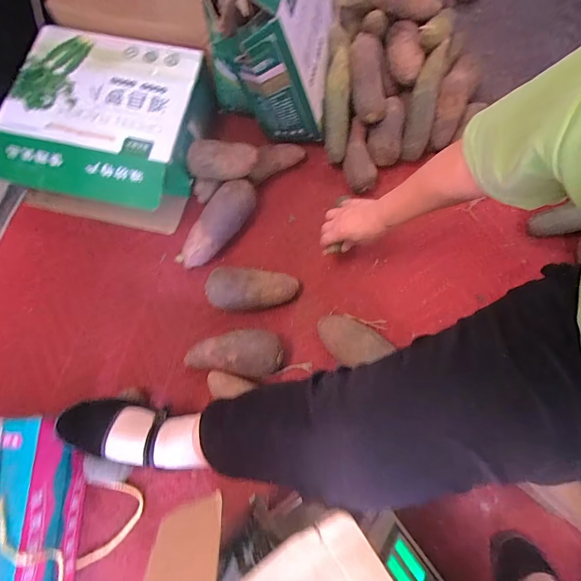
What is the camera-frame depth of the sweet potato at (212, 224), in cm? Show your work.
Edges: (250, 182), (184, 267)
Actual size parallel to the image plane ≈ 22.2 cm
Apparent size = √((250 - 184)² + (267 - 182)²) = 108 px
Focal length ≈ 340 px
Depth = focal length · actual size / apparent size = 340 · 22.2 / 108 = 69.9 cm
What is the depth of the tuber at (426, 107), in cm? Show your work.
Edges: (443, 41), (413, 161)
Actual size parallel to the image plane ≈ 25.4 cm
Apparent size = √((443 - 413)² + (161 - 41)²) = 124 px
Depth = focal length · actual size / apparent size = 340 · 25.4 / 124 = 69.6 cm
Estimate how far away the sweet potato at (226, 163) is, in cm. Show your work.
Edges: (186, 157), (255, 165)
Actual size parallel to the image plane ≈ 13.6 cm
Apparent size = √((255 - 186)² + (165 - 157)²) = 69 px
Depth = focal length · actual size / apparent size = 340 · 13.6 / 69 = 67.0 cm
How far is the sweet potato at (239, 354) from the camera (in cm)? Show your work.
Edges: (191, 348), (282, 366)
Actual size parallel to the image plane ≈ 16.7 cm
Apparent size = √((282 - 191)² + (366 - 348)²) = 93 px
Depth = focal length · actual size / apparent size = 340 · 16.7 / 93 = 61.1 cm
